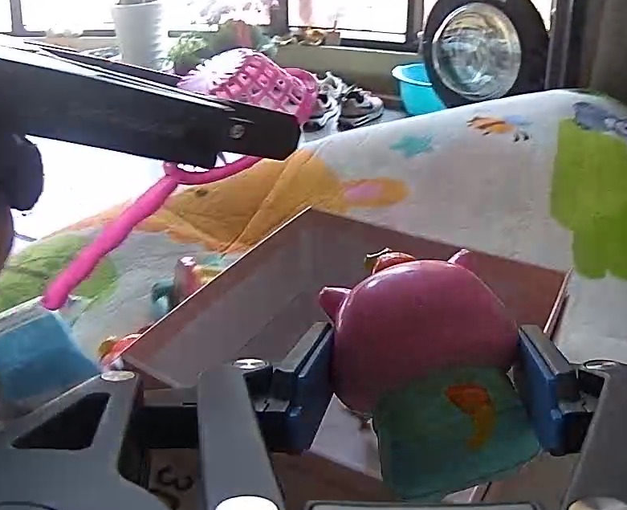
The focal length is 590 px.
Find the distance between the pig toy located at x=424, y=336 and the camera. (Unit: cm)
12.4 centimeters

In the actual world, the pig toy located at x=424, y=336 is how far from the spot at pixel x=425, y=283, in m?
0.012 meters

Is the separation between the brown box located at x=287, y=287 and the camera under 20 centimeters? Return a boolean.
false

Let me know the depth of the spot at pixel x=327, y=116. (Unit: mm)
2356 millimeters

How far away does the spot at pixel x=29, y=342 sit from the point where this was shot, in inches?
13.8 inches

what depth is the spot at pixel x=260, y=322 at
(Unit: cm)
41.7 centimeters

